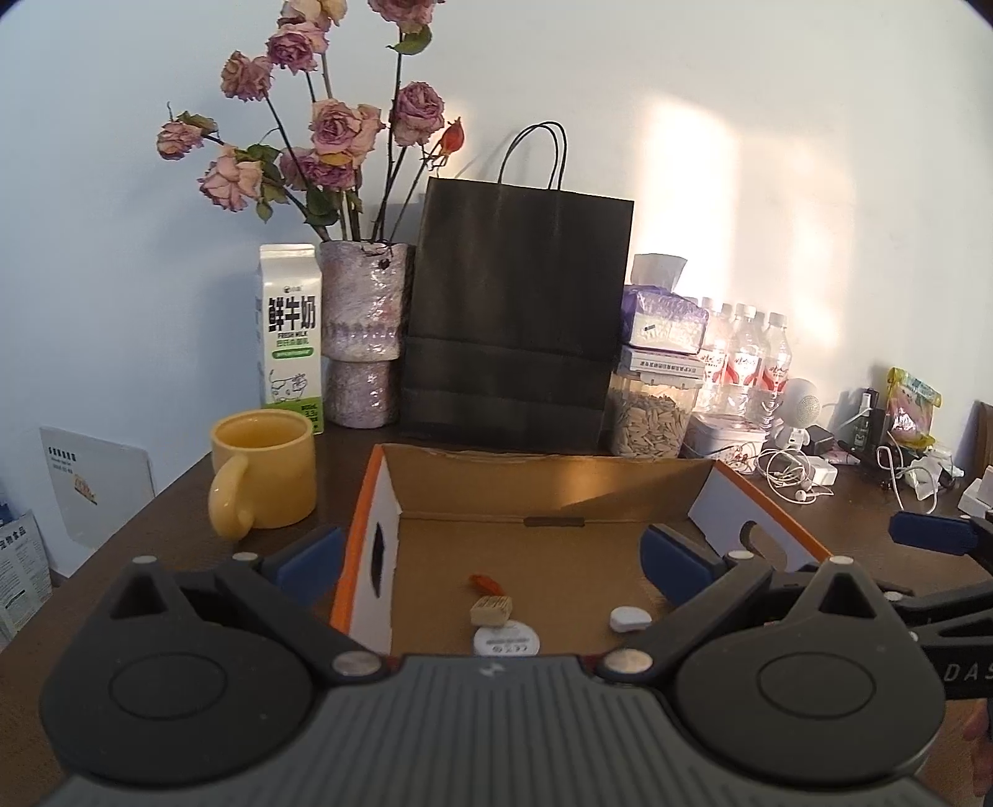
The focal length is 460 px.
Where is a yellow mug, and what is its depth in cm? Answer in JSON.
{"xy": [264, 469], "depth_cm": 33.6}
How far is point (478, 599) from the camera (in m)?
0.313
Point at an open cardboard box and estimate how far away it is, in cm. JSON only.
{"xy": [547, 485], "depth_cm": 41.1}
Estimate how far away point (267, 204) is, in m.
0.449
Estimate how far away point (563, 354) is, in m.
0.557
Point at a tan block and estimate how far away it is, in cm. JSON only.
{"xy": [492, 610], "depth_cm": 28.5}
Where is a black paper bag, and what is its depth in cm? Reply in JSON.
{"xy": [519, 317], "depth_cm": 55.0}
